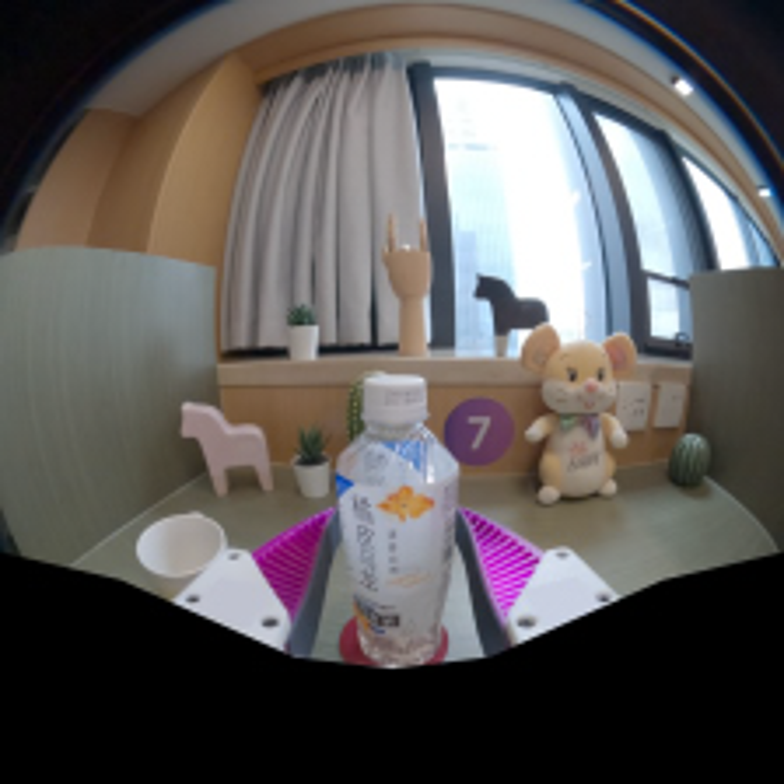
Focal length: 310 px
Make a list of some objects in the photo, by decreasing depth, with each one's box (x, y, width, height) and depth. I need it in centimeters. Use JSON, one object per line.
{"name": "gray curtain", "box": [220, 52, 204, 298], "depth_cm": 69.6}
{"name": "wooden hand model", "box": [385, 217, 45, 140], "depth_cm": 54.8}
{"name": "potted succulent", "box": [287, 304, 31, 56], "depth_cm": 51.9}
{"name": "green cactus", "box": [287, 304, 28, 22], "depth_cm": 51.6}
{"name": "black horse figurine", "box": [472, 273, 78, 84], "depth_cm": 50.8}
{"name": "potted succulent", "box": [290, 427, 39, 70], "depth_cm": 44.4}
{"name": "green cactus", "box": [298, 427, 31, 39], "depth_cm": 43.8}
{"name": "green cactus", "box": [346, 371, 36, 70], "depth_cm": 42.2}
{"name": "pink horse figurine", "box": [182, 402, 91, 95], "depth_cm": 41.5}
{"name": "mouse plush toy", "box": [522, 322, 115, 182], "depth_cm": 36.3}
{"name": "white cup", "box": [136, 511, 92, 87], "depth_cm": 20.1}

